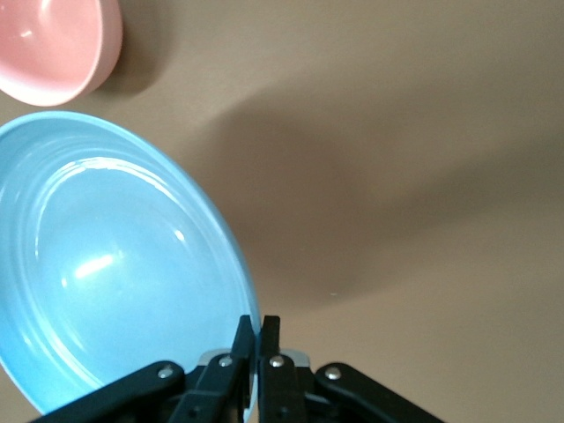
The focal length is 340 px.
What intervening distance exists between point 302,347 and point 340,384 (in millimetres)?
289

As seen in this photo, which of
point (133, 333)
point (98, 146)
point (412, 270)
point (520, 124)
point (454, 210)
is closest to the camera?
point (98, 146)

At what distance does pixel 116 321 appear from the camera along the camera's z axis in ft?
0.728

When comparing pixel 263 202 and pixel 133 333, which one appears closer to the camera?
pixel 133 333

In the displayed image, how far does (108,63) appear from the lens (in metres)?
0.275

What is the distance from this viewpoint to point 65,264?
22.0 centimetres

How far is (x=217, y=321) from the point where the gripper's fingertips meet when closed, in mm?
42

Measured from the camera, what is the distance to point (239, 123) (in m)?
0.305

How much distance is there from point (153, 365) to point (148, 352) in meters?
0.124

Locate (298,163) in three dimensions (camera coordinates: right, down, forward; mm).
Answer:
(13, -44, 306)

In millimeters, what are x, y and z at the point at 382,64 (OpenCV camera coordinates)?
(77, -115, 263)

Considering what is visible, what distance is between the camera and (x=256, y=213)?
1.090 feet

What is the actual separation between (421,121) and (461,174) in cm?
5.5

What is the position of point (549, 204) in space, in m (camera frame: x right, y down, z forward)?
(0.212, -0.006, 0.270)

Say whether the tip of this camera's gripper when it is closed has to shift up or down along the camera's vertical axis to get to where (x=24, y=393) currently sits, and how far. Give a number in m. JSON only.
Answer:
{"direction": "down", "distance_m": 0.054}

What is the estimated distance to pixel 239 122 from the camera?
0.305 m

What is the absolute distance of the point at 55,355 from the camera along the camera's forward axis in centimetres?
22.9

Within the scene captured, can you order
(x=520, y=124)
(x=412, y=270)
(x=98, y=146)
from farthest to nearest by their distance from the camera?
(x=412, y=270) → (x=520, y=124) → (x=98, y=146)

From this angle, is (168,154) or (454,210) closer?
(454,210)

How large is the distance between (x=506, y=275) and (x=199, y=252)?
0.879ft

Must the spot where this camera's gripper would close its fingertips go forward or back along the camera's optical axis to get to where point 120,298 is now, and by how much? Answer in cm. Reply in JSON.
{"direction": "forward", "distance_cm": 5.3}

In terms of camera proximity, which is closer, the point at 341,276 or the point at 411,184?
the point at 411,184

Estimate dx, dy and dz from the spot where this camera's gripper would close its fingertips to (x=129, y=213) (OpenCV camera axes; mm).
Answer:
(-79, -59, 33)

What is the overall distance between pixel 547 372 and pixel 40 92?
52.9 cm

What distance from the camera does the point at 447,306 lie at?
0.321 m

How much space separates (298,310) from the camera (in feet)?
1.182

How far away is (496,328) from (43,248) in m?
0.379
